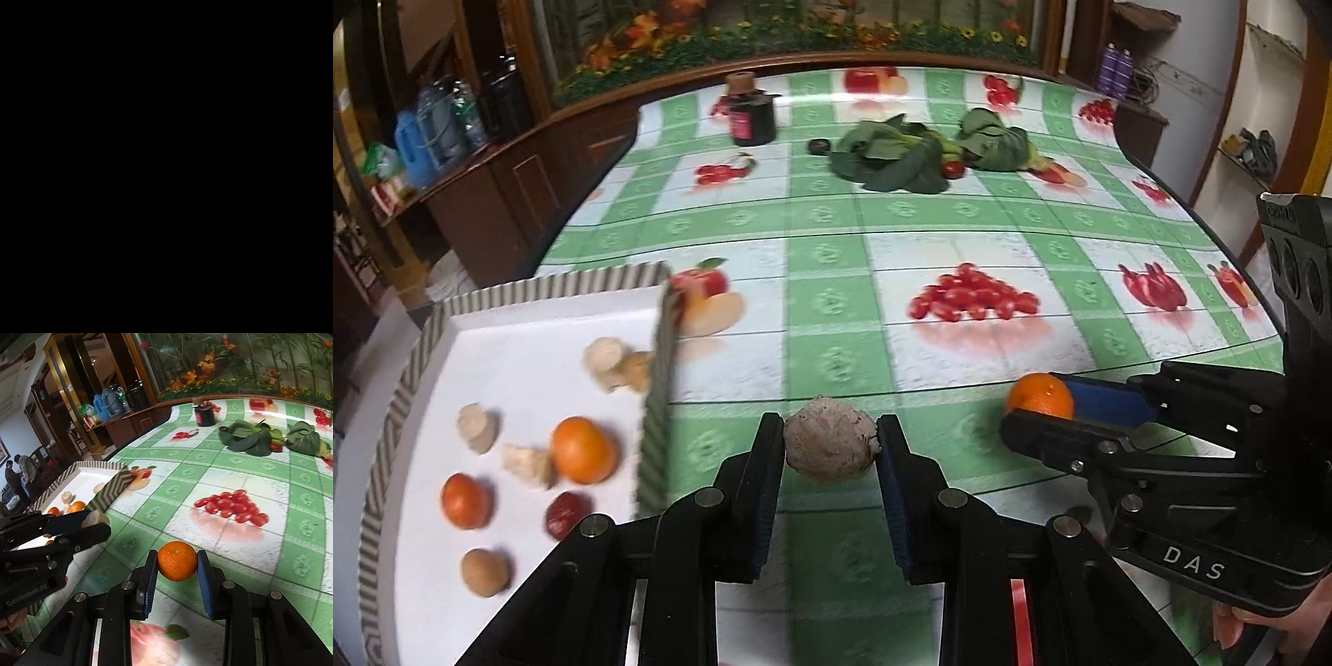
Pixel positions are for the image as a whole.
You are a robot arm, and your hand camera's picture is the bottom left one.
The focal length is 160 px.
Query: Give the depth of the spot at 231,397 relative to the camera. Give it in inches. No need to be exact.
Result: 36in.
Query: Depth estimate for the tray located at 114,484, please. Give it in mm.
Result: 267mm.
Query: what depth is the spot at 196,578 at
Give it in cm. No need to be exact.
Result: 14cm.
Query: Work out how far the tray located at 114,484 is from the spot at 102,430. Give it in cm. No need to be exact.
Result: 198cm.
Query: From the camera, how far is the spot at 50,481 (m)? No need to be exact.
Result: 2.55m.
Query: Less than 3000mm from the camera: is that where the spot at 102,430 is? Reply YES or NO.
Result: YES.
